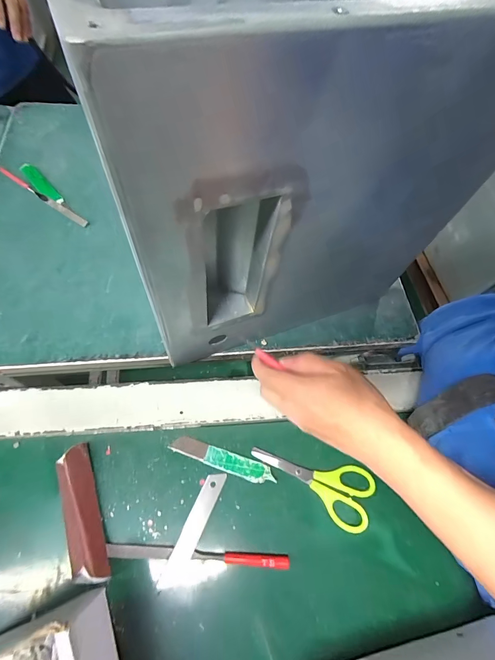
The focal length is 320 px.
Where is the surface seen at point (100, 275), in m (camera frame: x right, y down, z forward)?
(-0.198, -0.074, 0.427)

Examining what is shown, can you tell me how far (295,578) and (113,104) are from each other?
37.4 centimetres

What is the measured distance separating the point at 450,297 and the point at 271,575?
1.12 m

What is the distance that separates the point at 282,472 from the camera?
332 millimetres

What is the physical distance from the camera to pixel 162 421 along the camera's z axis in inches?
13.42

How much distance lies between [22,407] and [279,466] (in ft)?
0.90

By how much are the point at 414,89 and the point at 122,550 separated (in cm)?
40.3

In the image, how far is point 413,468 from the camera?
20.4 centimetres

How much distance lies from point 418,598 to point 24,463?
15.85 inches

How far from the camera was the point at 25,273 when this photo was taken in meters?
0.42

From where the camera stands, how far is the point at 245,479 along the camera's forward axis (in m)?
0.33

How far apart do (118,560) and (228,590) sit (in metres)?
0.10

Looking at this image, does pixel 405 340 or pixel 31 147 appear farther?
pixel 31 147

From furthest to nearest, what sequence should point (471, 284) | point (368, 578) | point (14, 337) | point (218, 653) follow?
1. point (471, 284)
2. point (14, 337)
3. point (368, 578)
4. point (218, 653)

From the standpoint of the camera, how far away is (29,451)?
1.055 ft

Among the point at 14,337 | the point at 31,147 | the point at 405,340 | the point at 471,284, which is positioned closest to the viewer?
the point at 14,337

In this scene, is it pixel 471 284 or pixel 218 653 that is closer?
pixel 218 653

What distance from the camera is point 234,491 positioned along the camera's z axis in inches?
12.72

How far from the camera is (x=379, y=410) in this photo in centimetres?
21.9

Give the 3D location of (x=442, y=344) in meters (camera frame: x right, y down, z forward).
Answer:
(0.210, 0.015, 0.343)

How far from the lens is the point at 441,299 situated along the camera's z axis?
43.24 inches

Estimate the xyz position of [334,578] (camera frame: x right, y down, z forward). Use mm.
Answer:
(81, 233, 299)
